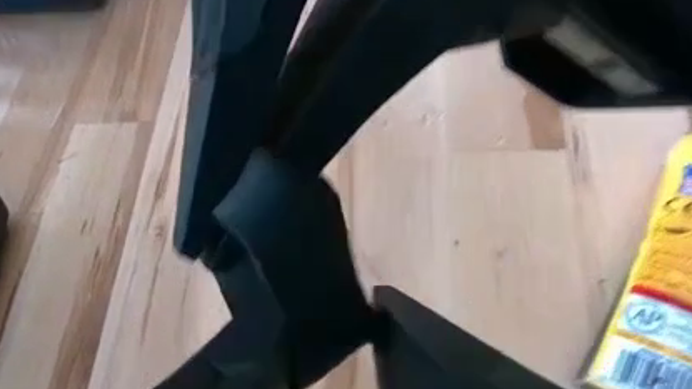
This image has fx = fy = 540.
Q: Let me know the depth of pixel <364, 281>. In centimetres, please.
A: 20.1 cm.
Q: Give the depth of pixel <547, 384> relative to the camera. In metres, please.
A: I'd estimate 0.070 m.
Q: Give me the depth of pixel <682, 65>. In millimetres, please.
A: The depth is 121 mm.
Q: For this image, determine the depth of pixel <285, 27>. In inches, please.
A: I'd estimate 3.6 in.
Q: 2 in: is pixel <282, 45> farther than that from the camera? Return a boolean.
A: true
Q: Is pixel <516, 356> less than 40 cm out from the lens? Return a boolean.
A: true
